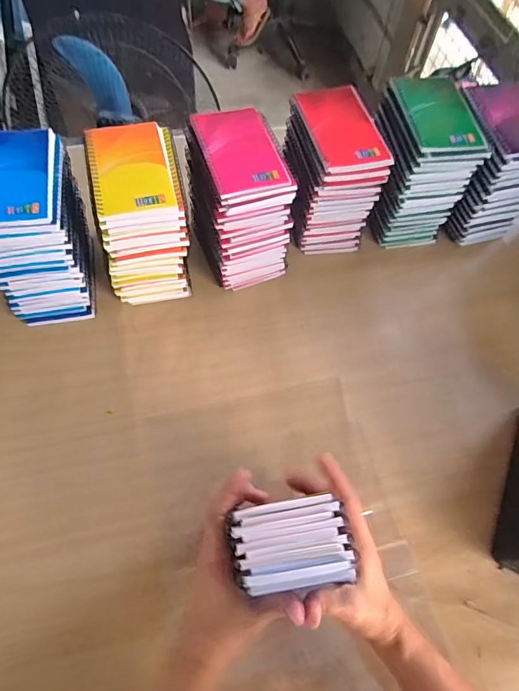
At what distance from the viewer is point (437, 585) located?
17.40 inches

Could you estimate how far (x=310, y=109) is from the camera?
0.531 m

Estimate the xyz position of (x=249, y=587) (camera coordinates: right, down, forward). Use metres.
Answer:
(-0.007, 0.179, 0.320)

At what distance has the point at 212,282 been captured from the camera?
609mm

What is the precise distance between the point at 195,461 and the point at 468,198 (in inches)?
19.71

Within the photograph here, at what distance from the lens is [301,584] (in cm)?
32.6

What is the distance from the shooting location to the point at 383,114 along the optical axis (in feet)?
1.955

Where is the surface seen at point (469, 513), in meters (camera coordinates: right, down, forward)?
(0.234, 0.188, 0.486)

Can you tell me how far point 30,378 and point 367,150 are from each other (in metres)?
0.484

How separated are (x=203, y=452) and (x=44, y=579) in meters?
0.197

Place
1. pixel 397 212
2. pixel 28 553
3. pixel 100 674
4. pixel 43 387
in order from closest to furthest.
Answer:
pixel 100 674
pixel 28 553
pixel 43 387
pixel 397 212

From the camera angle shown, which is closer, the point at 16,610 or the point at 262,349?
the point at 16,610

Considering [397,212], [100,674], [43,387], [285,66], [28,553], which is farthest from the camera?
[285,66]

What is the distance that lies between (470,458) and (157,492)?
14.28 inches

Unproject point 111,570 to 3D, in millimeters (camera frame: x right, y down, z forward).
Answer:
(-148, 225, 431)

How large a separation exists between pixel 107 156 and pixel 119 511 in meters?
0.388

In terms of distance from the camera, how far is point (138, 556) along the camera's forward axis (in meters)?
0.437

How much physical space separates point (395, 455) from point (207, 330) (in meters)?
0.278

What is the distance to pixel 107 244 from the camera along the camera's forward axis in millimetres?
464

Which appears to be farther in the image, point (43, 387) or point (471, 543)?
point (43, 387)

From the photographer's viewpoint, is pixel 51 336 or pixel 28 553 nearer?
pixel 28 553

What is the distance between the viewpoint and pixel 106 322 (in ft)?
1.850

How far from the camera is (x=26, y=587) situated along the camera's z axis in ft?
1.389
